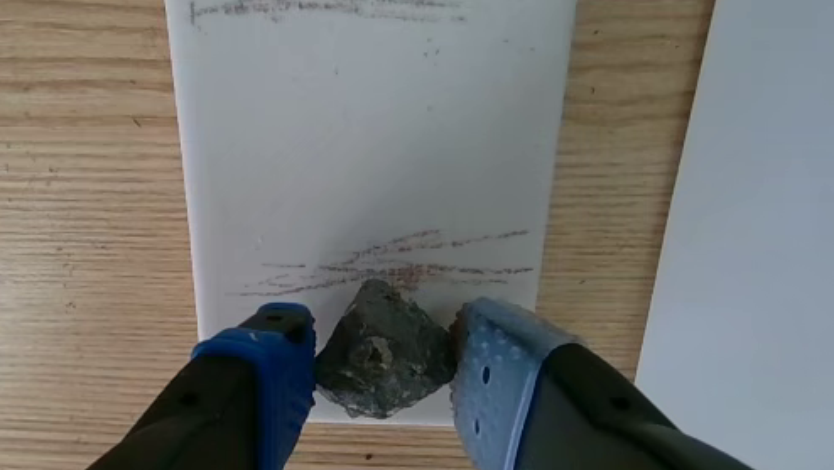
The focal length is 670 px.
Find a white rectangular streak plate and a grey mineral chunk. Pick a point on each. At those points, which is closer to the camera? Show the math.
White rectangular streak plate: at (370, 61), depth ≈ 10.0 cm
Grey mineral chunk: at (389, 357), depth ≈ 12.5 cm
Depths: 10.0 < 12.5
Closer: white rectangular streak plate
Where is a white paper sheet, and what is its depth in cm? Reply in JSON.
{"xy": [752, 342], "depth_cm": 12.7}
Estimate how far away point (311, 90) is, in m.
0.102
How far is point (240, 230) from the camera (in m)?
0.114
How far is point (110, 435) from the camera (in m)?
0.152
